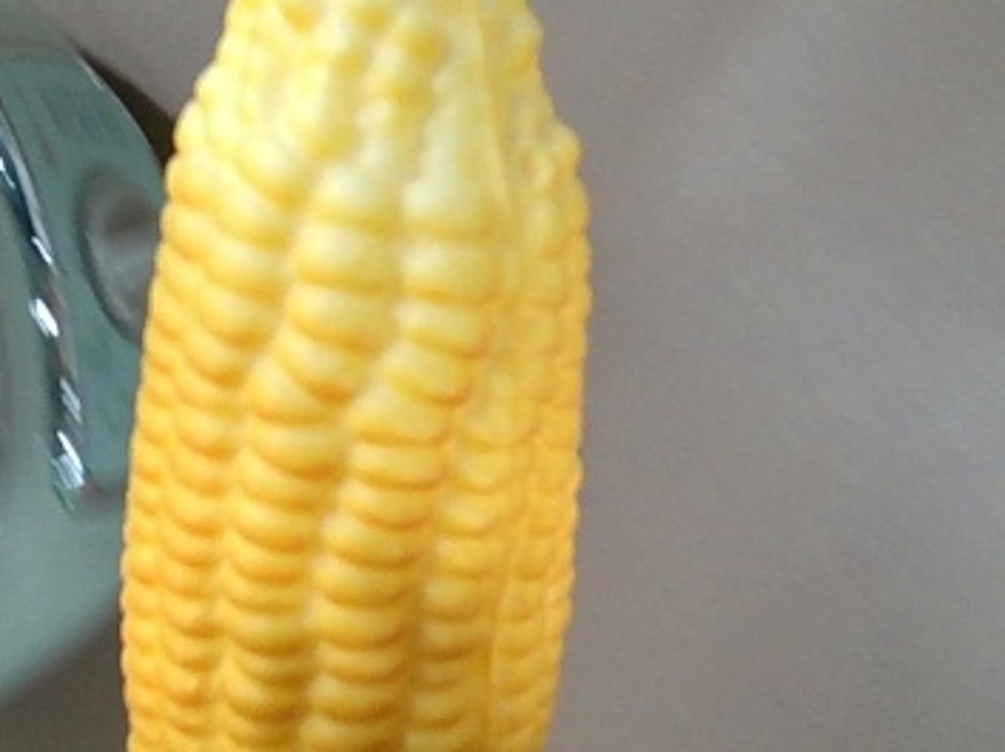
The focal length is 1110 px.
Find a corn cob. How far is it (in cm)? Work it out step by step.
Position in the image: (354, 457)
Edge pixels: (146, 351), (578, 386)
Size in the image = sqrt((578 - 146)^2 + (386 - 351)^2) = 433 px
Real size: about 4.0 cm
Depth = focal length * real size / size in the image = 1110 * 4.0 / 433 = 10.3 cm
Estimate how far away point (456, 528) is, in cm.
9.7
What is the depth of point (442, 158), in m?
0.088
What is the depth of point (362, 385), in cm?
9.1
